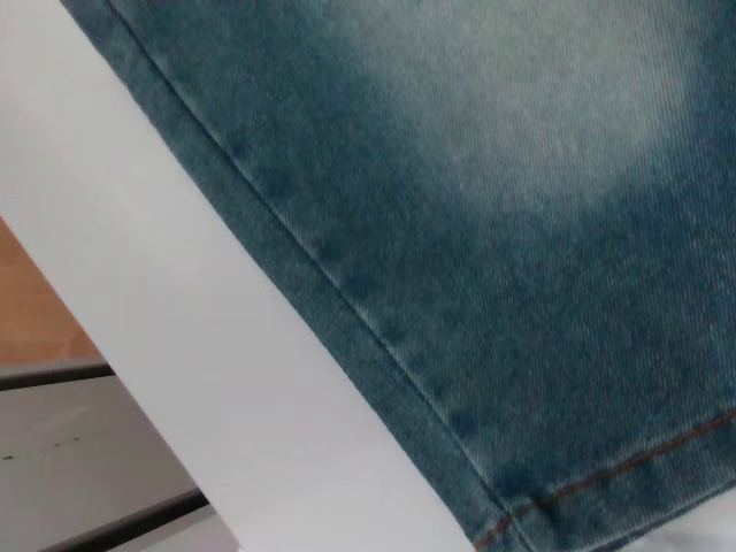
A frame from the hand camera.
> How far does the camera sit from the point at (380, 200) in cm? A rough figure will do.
about 23 centimeters
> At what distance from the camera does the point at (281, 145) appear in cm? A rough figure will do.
about 24 centimeters
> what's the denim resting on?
a smooth white surface
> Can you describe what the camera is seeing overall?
A close-up of a blue denim garment with a faded patch, lying on a smooth white surface. A seam runs along its left edge and brown stitching crosses near the bottom. At the lower left, past the white surface's edge, there's something wood-toned and some pale panels with dark strips.
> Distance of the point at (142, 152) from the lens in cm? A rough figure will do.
about 27 centimeters
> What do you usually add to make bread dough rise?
yeast
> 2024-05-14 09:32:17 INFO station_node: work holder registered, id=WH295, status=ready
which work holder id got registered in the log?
WH295
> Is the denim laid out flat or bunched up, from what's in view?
laid out flat
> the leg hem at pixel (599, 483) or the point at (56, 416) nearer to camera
the leg hem at pixel (599, 483)
